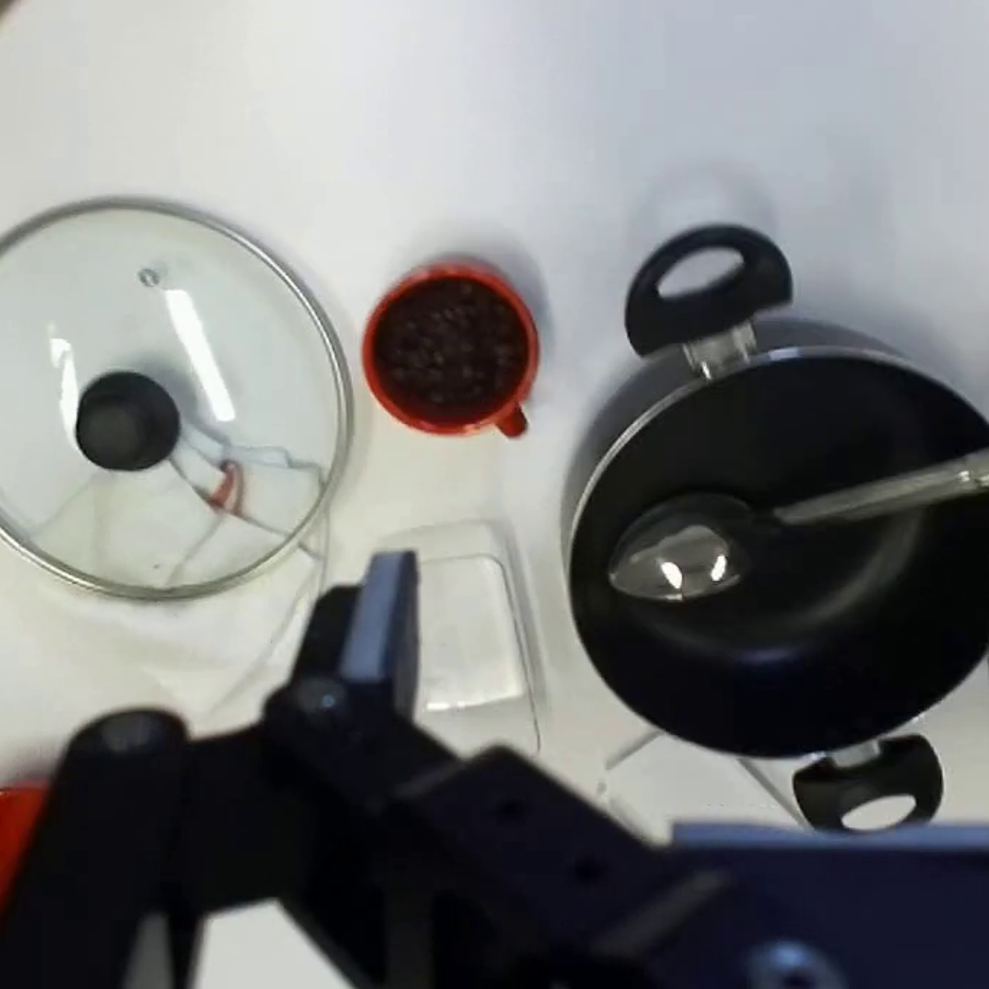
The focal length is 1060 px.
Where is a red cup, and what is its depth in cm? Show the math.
Pixel: (499, 414)
Edges: (362, 346), (538, 349)
Apparent size = √((538 - 362)² + (349 - 346)²) = 176 px
Actual size ≈ 9.5 cm
Distance = focal length × actual size / apparent size = 1060 × 9.5 / 176 = 57.2 cm
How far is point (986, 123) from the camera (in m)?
0.57
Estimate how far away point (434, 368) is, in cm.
58.3
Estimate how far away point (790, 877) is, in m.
0.09
